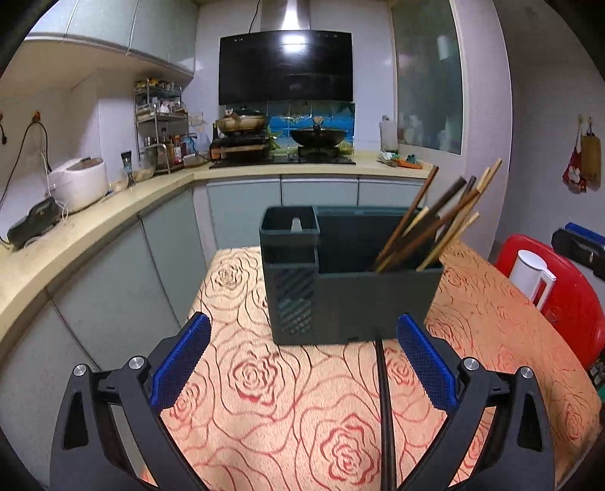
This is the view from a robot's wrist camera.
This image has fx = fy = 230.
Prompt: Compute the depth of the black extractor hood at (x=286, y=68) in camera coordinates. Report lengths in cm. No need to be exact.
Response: around 111cm

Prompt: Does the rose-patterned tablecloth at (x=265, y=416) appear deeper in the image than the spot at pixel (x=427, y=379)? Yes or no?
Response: yes

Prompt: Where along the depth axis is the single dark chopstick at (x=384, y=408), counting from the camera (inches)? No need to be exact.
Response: around 8in

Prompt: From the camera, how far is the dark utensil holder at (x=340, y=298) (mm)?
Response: around 249mm

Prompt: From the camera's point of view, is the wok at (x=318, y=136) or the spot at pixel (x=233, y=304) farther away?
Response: the wok at (x=318, y=136)

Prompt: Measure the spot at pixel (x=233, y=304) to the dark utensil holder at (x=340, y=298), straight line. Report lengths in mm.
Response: around 195mm

